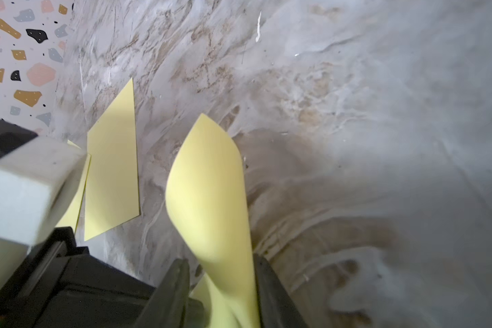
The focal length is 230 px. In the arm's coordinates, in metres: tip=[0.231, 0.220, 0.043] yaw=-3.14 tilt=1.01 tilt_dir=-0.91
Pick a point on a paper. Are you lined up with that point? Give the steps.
Paper: pixel (112, 179)
Going straight down, the gripper lands at: (222, 269)
Gap right in the picture ~ -0.197 m
Gap up in the picture ~ 0.050 m
Picture right, in the arm's axes = (cos(yaw), sin(yaw)) = (cos(-3.14), sin(-3.14)) = (-1.000, -0.002)
Picture up, in the arm's axes = (-sin(yaw), cos(yaw)) = (0.002, -1.000)
Move = gap right * picture right + gap up * picture up = -0.197 * (-1.000, -0.002) + 0.050 * (0.002, -1.000) = (0.197, -0.050) m
Goal = tip + move = (0.231, 0.220) + (0.197, -0.050) = (0.428, 0.170) m
Distance to move = sqrt(0.197**2 + (-0.050)**2) = 0.203 m
Lined up (within 0.02 m)? 0.203 >= 0.02, so no
